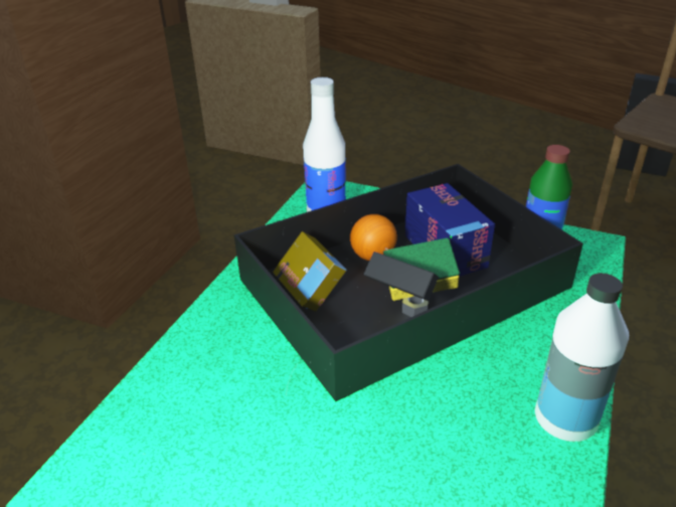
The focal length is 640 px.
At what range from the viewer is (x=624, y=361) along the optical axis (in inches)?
72.15

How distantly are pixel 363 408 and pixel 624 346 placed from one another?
0.921 ft

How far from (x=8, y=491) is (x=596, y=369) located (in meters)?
1.47

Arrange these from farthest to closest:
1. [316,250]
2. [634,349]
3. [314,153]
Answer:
[634,349] > [314,153] > [316,250]

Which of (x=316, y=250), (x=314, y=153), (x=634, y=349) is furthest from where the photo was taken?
(x=634, y=349)

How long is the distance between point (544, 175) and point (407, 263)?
0.759 ft

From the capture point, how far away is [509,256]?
0.92 meters

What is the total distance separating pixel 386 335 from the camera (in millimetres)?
699

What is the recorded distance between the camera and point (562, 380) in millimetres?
623

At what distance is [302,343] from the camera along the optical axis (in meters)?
0.75

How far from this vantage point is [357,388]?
2.365 feet

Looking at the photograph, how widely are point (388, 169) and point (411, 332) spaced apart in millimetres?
2134

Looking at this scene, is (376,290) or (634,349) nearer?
(376,290)

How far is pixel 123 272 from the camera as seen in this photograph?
200.9cm

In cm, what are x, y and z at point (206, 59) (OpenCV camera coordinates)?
(-55.1, -81.6, 273.0)

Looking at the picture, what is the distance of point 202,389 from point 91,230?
4.092 feet

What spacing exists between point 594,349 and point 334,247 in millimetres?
448

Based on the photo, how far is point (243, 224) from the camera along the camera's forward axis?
2.46 m

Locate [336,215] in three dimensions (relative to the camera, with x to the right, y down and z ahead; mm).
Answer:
(-2, -54, 921)

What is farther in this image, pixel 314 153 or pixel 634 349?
pixel 634 349

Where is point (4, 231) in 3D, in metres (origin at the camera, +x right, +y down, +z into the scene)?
(-0.965, -0.063, 1.919)

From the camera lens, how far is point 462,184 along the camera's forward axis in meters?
1.00
